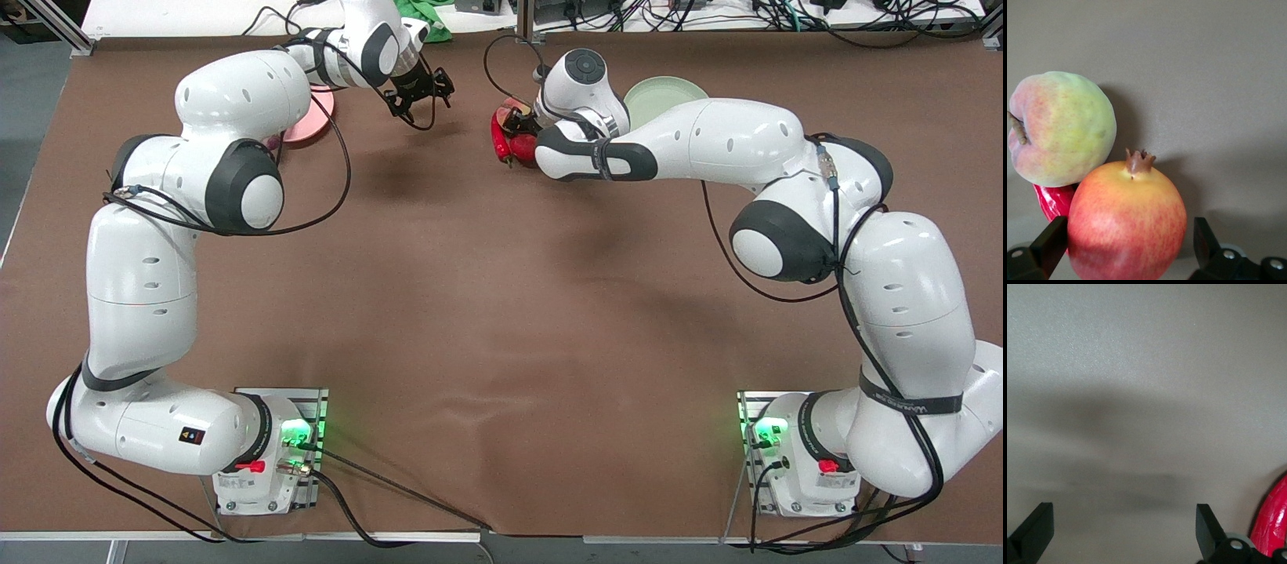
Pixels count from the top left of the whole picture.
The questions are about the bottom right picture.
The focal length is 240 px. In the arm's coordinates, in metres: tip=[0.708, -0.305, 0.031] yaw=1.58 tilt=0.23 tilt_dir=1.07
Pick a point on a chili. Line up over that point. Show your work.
Chili: pixel (1281, 505)
Going straight down, the gripper lands at: (1119, 483)
Gap right in the picture ~ 0.145 m
Gap up in the picture ~ -0.031 m
Picture right, in the arm's axes = (cos(yaw), sin(yaw)) = (cos(1.58), sin(1.58)) = (-0.009, 1.000)
Picture up, in the arm's axes = (-sin(yaw), cos(yaw)) = (-1.000, -0.009)
Move = gap right * picture right + gap up * picture up = 0.145 * (-0.009, 1.000) + (-0.031) * (-1.000, -0.009) = (0.030, 0.145) m
Target = tip + move = (0.708, -0.305) + (0.030, 0.145) = (0.738, -0.160) m
Length of the move = sqrt(0.030**2 + 0.145**2) = 0.148 m
Lined up already (within 0.02 m)? 0.148 >= 0.02, so no
